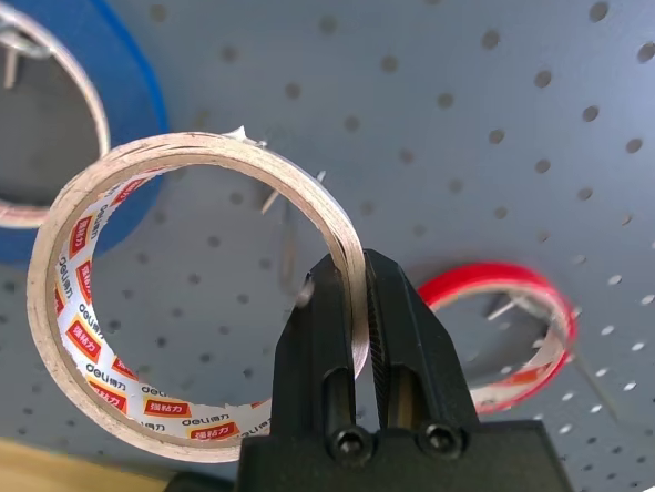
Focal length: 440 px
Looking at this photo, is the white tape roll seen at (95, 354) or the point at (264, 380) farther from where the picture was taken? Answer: The point at (264, 380).
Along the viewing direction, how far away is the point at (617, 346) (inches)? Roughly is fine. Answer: Approximately 11 inches.
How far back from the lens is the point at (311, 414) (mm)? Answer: Approximately 78 millimetres.
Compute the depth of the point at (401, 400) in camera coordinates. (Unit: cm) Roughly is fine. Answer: Approximately 8 centimetres.
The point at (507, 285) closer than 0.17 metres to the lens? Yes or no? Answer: No.
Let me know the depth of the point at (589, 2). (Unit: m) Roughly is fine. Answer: Approximately 0.17 metres.
